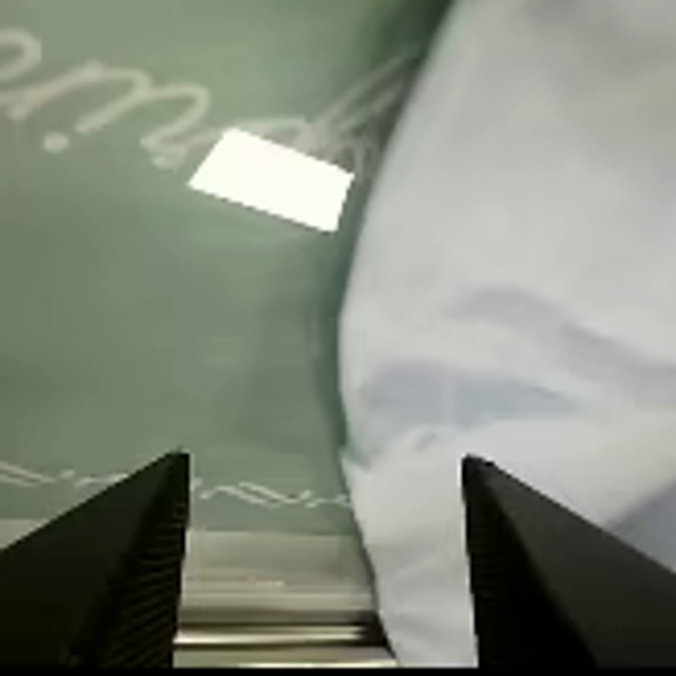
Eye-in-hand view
Question: How much more distant from the viewpoint is the point at <327, 583> than the point at <381, 26>?
(a) 25cm
(b) 17cm
(c) 35cm
Answer: (b)

Question: How far from the camera would you say the point at <269, 88> is?
(a) 8cm
(b) 17cm
(c) 4cm
Answer: (b)

Question: Which has the lower depth value, the point at <455, 422> or the point at <377, 55>?
(a) the point at <455, 422>
(b) the point at <377, 55>
Answer: (b)

Question: Estimate depth: the point at <665, 467>.
(a) 34cm
(b) 65cm
(c) 18cm
Answer: (a)

Question: How far is the point at <204, 63> from where the picture was taken?
(a) 60cm
(b) 16cm
(c) 31cm
Answer: (b)

Question: What is the true 3D distance from the point at <204, 63> to the point at <455, 422>?
(a) 61cm
(b) 14cm
(c) 29cm
Answer: (b)

